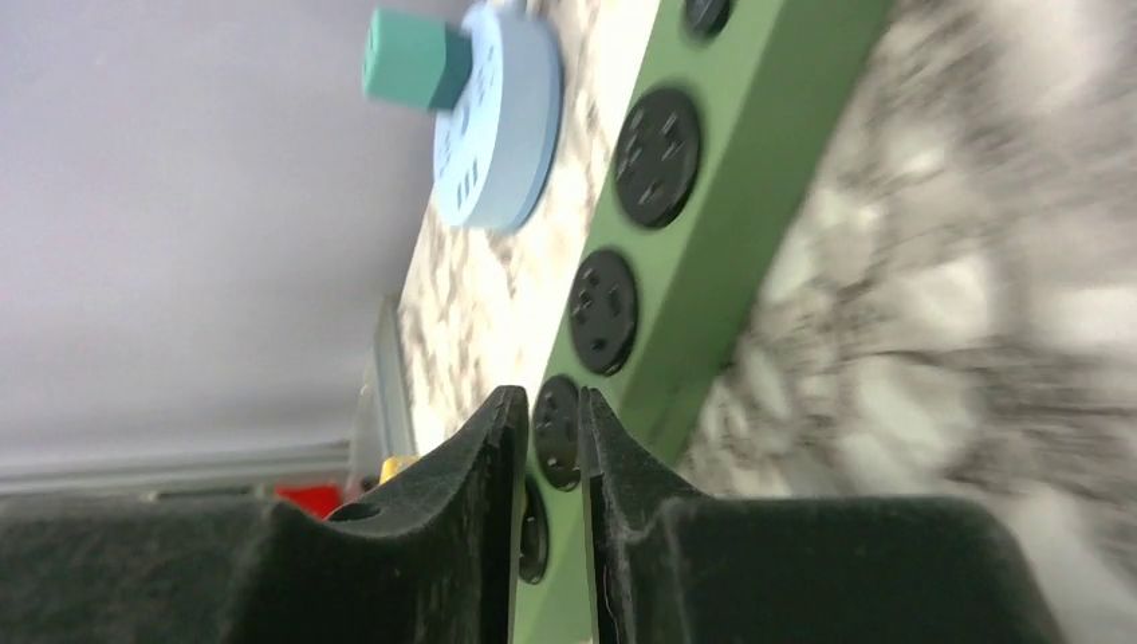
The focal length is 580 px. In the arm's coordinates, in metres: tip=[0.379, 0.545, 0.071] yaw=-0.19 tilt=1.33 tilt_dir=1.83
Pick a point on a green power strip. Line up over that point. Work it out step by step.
Green power strip: at (767, 74)
Going straight down, the gripper lands at: (662, 402)
Error right in the picture ≈ 0.060 m
Error up in the picture ≈ 0.063 m
Picture right, in the arm's axes = (cos(yaw), sin(yaw)) = (cos(-0.19), sin(-0.19)) = (0.982, -0.189)
Picture up, in the arm's axes = (-sin(yaw), cos(yaw)) = (0.189, 0.982)
Move = error right × picture right + error up × picture up = 0.060 × (0.982, -0.189) + 0.063 × (0.189, 0.982) = (0.071, 0.051) m
New position = tip + move = (0.379, 0.545) + (0.071, 0.051) = (0.450, 0.596) m
Length of the move = √(0.071² + 0.051²) = 0.087 m
Lined up already (within 0.02 m)? 0.087 ≥ 0.02, so no
